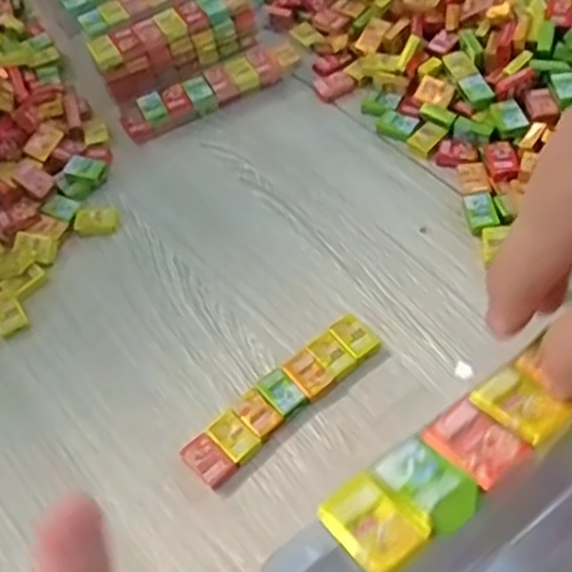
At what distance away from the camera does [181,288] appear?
0.45 m

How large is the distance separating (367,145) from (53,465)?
28.8 centimetres

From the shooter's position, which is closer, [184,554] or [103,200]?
[184,554]

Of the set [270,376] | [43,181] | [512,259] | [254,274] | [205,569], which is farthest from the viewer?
[43,181]

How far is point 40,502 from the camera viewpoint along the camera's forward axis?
1.229 ft

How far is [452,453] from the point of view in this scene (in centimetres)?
18.4

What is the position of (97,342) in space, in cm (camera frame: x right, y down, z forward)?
(-11.0, 3.3, 42.6)

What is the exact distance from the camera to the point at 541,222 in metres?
0.17

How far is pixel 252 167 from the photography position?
1.648 ft

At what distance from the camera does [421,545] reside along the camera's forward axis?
0.549 feet

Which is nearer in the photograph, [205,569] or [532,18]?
[205,569]

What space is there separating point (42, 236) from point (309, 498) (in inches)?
9.47

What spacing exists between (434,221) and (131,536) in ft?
0.83

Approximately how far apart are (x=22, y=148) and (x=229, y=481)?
0.28 meters

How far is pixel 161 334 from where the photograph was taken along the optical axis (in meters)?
0.43

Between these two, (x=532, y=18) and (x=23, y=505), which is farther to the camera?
(x=532, y=18)

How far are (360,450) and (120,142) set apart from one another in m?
0.29

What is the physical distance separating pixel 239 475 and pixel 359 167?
0.23 m

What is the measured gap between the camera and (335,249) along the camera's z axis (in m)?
0.45

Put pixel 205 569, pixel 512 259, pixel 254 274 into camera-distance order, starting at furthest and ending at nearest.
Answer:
pixel 254 274 > pixel 205 569 > pixel 512 259

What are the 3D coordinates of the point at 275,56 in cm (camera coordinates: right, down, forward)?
(-0.7, -17.1, 54.7)

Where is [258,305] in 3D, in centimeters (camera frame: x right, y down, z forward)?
(-1.6, 1.2, 43.2)

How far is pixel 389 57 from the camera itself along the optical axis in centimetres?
53.4
